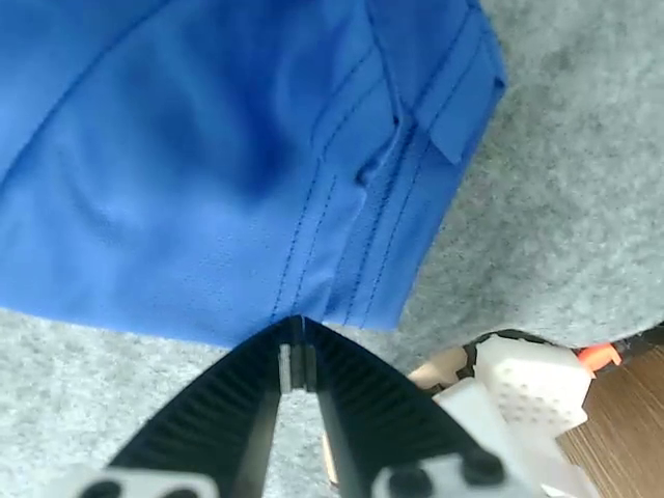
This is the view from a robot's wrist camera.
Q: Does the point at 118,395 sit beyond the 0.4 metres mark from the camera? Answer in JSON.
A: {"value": false}
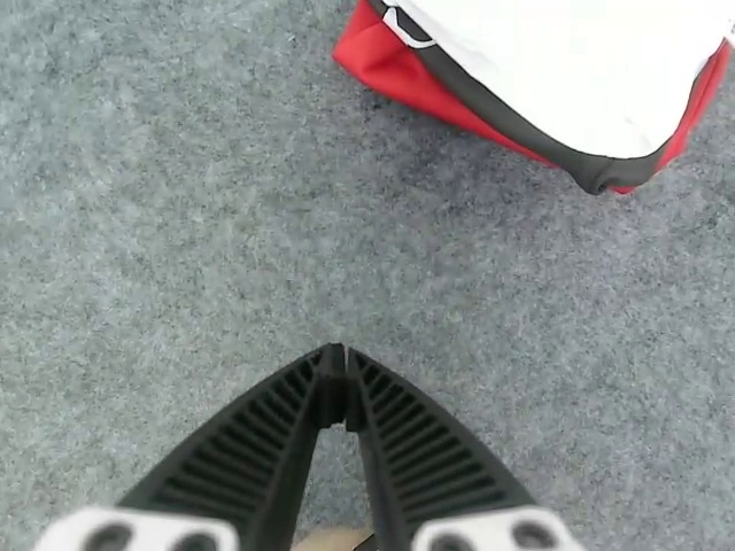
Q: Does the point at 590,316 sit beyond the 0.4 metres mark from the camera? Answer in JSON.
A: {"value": false}
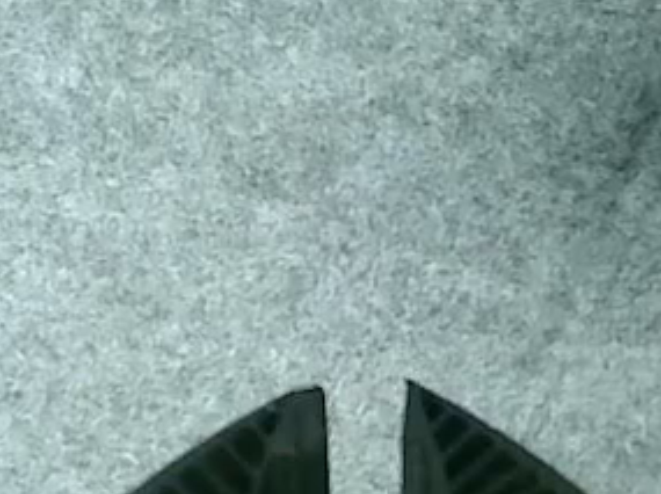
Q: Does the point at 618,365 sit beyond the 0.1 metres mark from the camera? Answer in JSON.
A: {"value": true}
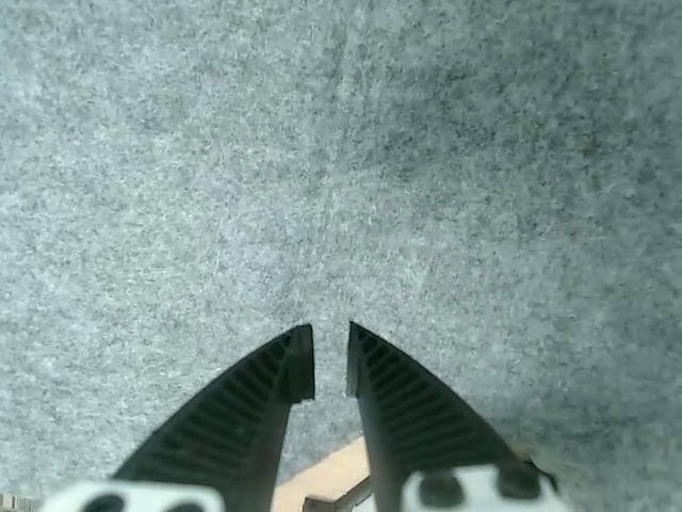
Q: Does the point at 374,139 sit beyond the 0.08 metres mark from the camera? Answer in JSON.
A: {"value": true}
